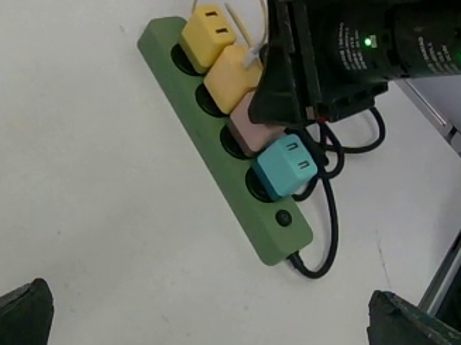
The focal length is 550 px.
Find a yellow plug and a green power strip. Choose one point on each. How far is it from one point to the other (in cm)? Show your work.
Yellow plug: pixel (209, 33), depth ≈ 47.3 cm
Green power strip: pixel (278, 230), depth ≈ 48.7 cm
Offset in the image plane ≈ 18.0 cm
Depth offset = 48.7 − 47.3 = 1.4 cm
Distance = √(offset in the image plane² + depth offset²) = √(18.0² + 1.4²) = 18.1 cm
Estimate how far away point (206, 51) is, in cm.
47.9
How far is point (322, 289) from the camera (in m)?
0.520
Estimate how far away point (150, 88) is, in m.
0.513
